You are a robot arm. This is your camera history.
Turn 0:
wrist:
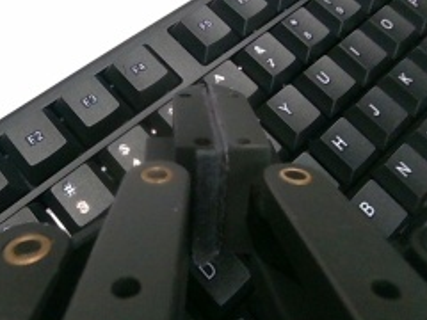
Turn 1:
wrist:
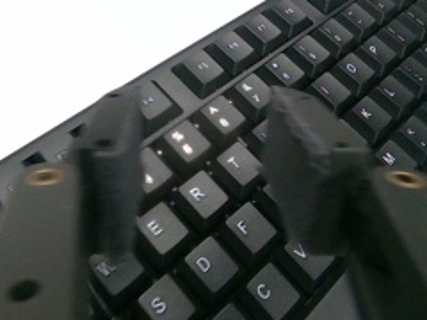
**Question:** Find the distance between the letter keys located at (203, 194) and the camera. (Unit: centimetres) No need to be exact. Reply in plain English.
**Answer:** It's 13 cm away.

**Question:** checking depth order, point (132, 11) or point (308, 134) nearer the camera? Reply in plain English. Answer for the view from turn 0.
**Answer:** Point (308, 134).

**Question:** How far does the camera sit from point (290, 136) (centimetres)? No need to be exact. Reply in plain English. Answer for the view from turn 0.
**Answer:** Estimated at 12 cm.

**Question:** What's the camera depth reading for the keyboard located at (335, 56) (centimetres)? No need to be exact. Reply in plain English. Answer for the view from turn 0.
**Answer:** Its depth is about 14 cm.

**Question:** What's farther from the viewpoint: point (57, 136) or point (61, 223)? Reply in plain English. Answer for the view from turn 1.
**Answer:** Point (57, 136) is farther.

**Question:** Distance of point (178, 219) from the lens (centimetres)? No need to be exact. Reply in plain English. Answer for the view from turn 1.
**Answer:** Around 13 cm.

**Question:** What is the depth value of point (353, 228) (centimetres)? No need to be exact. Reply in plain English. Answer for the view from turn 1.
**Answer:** Looks like 8 cm.

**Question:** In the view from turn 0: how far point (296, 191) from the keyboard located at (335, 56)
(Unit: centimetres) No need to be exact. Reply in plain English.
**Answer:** 8 cm or so.

